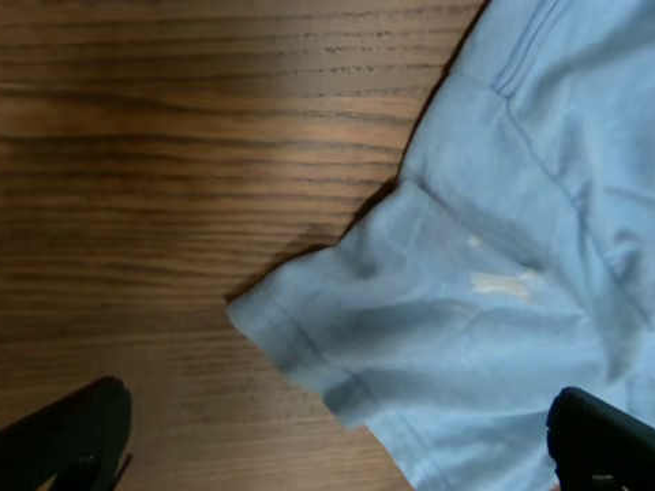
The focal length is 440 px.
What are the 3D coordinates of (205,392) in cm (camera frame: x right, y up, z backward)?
(-4.6, -5.5, -16.8)

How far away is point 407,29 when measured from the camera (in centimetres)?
14.0

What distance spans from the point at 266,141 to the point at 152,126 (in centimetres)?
3.5

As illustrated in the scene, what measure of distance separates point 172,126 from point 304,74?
4.4 cm

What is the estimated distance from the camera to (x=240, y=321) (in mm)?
160

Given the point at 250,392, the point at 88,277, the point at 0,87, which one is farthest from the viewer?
the point at 250,392

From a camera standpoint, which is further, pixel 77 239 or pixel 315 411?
pixel 315 411

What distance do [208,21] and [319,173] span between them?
0.056m

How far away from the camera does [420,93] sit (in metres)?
0.147

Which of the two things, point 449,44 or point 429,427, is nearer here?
point 449,44

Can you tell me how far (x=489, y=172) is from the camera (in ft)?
0.518

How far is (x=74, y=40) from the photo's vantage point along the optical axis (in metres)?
0.127

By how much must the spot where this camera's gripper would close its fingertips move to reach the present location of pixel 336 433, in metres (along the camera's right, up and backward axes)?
(0.001, -0.044, -0.087)

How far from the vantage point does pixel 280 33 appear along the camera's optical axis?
135 mm

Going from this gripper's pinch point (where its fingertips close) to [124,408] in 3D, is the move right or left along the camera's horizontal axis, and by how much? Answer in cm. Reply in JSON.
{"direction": "left", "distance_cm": 4.6}

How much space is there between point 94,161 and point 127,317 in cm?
5.3

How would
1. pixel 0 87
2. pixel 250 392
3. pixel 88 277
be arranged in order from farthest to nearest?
pixel 250 392 → pixel 88 277 → pixel 0 87

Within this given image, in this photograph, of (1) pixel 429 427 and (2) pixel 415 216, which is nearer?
(2) pixel 415 216

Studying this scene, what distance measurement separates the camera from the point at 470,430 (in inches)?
7.47

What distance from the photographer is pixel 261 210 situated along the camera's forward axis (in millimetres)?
150

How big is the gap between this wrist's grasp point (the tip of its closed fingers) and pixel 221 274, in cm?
7.5

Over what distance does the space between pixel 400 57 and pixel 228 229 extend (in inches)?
3.14

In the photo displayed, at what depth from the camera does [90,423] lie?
0.270ft

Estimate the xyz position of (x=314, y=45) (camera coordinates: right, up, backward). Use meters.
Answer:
(-0.004, 0.062, -0.137)

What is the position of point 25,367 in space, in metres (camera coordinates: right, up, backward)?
(-0.104, -0.042, -0.154)

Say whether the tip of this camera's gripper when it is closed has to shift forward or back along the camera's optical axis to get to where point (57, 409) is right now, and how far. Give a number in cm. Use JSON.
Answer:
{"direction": "back", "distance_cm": 1.9}

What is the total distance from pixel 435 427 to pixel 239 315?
9.7cm
